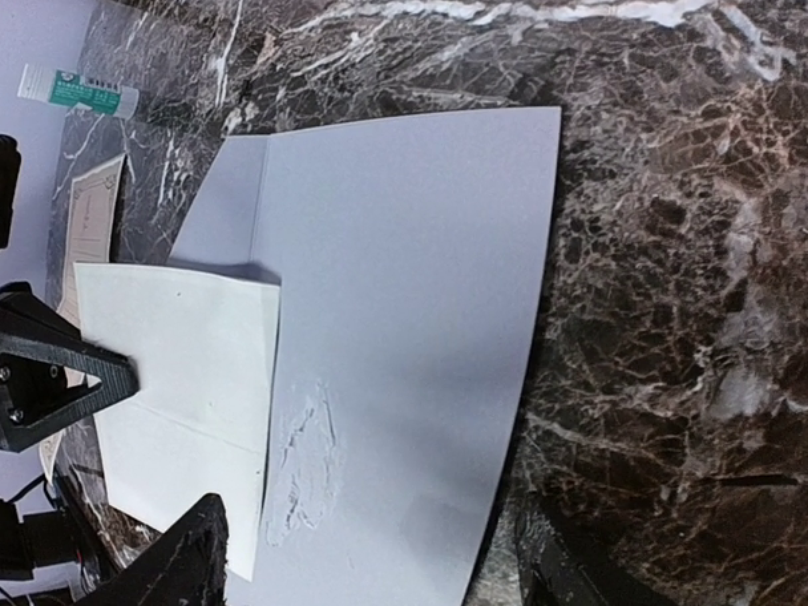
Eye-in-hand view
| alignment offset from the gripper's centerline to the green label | left by 20.2 centimeters, up by 10.3 centimeters |
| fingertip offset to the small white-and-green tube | left by 21.5 centimeters, up by 11.1 centimeters, forward by 19.8 centimeters |
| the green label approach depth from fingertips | 21.1 centimeters |
